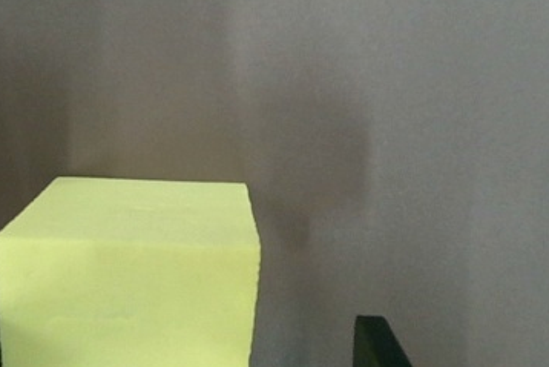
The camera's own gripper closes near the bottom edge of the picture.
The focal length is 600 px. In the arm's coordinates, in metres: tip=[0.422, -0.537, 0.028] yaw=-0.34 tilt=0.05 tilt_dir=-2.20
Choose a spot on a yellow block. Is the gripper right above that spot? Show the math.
Yellow block: at (128, 326)
Going straight down, the gripper lands at: (179, 349)
Offset right in the image ≈ -0.009 m
Offset up in the image ≈ 0.018 m
Image right, in the arm's axes = (cos(yaw), sin(yaw)) = (cos(-0.34), sin(-0.34)) = (0.943, -0.333)
Image up, in the arm's axes = (-sin(yaw), cos(yaw)) = (0.333, 0.943)
Move = offset right × image right + offset up × image up = -0.009 × (0.943, -0.333) + 0.018 × (0.333, 0.943) = (-0.002, 0.020) m
Goal = tip + move = (0.422, -0.537) + (-0.002, 0.020) = (0.420, -0.517) m
Distance to move = √((-0.002)² + 0.020²) = 0.02010 m
Lined up (within 0.02 m)? 0.02010 ≥ 0.02, so no
